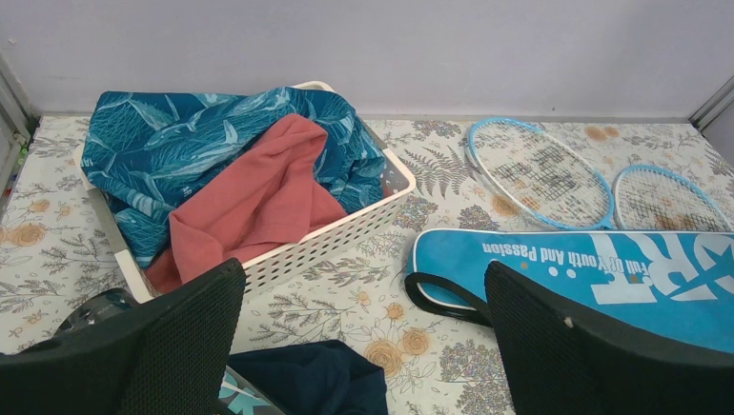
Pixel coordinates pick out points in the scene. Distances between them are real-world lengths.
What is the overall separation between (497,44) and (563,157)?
21.4 centimetres

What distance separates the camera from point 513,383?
0.387ft

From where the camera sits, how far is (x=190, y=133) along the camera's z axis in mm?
382

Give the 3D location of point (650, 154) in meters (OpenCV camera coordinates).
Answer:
(0.502, -0.094, 0.715)

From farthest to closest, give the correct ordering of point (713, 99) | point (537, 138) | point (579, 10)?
point (713, 99) > point (537, 138) > point (579, 10)

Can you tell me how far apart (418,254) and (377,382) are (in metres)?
0.150

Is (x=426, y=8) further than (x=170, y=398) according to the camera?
Yes

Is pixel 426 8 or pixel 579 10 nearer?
pixel 426 8

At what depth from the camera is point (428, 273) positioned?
1.479 ft

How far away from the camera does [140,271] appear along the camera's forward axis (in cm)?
34.1

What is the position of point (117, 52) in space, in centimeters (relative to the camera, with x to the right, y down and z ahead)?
(-30.6, -19.0, 50.6)

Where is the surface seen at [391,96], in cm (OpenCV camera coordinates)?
(3.8, -17.2, 64.1)

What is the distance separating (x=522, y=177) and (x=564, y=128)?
0.180m

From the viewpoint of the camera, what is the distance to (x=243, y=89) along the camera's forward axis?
0.582 metres

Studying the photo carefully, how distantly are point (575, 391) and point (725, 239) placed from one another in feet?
2.201

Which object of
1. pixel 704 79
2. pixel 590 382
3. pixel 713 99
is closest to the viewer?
pixel 590 382

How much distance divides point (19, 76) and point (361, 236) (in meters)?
0.464

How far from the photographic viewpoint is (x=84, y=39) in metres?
0.487

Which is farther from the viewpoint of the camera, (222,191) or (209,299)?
(222,191)

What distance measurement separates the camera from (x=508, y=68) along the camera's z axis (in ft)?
2.105

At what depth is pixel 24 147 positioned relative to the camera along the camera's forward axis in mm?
513

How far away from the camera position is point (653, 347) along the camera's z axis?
0.072 meters

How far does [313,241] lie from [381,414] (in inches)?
6.77
